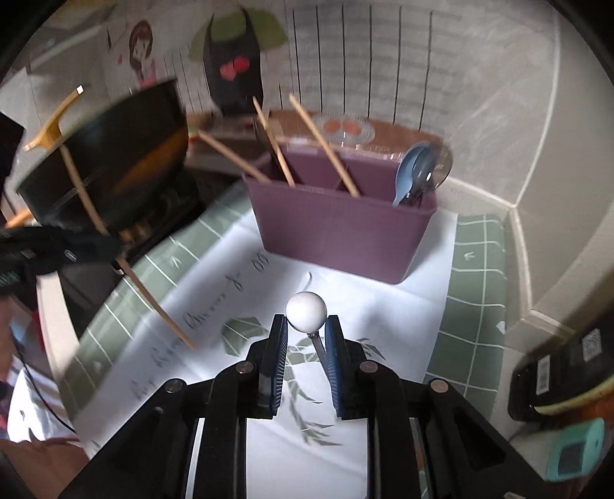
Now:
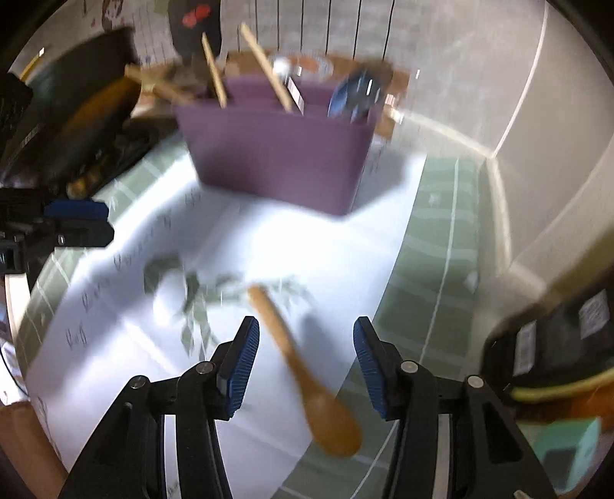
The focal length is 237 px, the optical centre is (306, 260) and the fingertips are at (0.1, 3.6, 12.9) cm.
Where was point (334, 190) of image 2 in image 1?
[394, 264]
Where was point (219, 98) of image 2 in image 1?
[285, 175]
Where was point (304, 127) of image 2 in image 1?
[373, 212]
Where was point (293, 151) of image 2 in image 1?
[361, 231]
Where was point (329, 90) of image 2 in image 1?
[388, 172]
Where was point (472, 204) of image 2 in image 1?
[500, 258]
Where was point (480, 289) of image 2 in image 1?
[507, 335]
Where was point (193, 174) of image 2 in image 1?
[259, 239]
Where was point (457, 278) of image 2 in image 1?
[489, 325]
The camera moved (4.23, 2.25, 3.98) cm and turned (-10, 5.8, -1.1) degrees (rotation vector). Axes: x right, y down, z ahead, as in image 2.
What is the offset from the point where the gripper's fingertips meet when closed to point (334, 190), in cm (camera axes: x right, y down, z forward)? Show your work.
Same point in image 1: (394, 264)
Lens distortion: too large to triangulate
Estimated depth ~ 19.3 cm
Right of the camera ~ 2.4 cm
Down from the camera ~ -6.0 cm
Offset = (right, down, depth) - fingertips = (2.4, -6.0, 19.3) - (0.1, 3.6, 12.9) = (2.3, -9.6, 6.4) cm
Would the fingertips close on that exact spot? no
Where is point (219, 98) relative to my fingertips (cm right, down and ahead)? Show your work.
Same point in image 1: (285, 175)
Lens distortion: too large to triangulate
Estimated depth ~ 19.7 cm
Right of the camera ~ -9.3 cm
Down from the camera ~ -17.5 cm
Offset = (right, down, depth) - fingertips = (-9.3, -17.5, 19.7) - (0.1, 3.6, 12.9) = (-9.4, -21.1, 6.8) cm
Would the fingertips close on that exact spot? no
